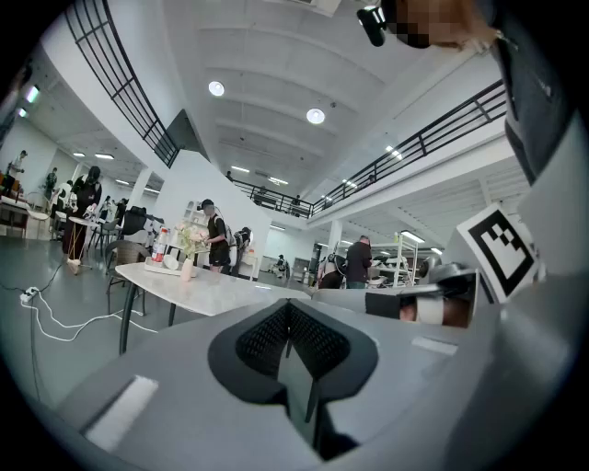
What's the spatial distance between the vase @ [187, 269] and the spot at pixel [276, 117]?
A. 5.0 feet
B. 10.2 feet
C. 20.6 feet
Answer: C. 20.6 feet
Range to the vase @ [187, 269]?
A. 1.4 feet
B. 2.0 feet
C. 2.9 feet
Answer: B. 2.0 feet
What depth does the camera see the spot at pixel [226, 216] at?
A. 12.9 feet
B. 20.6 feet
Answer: A. 12.9 feet
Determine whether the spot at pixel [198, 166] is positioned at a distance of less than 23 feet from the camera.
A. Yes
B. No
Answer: A. Yes
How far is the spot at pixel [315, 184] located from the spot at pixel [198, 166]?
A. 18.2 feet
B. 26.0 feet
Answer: A. 18.2 feet
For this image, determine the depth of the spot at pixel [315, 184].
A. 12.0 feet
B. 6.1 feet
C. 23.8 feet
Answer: C. 23.8 feet
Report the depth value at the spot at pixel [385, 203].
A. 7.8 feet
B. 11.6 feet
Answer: A. 7.8 feet
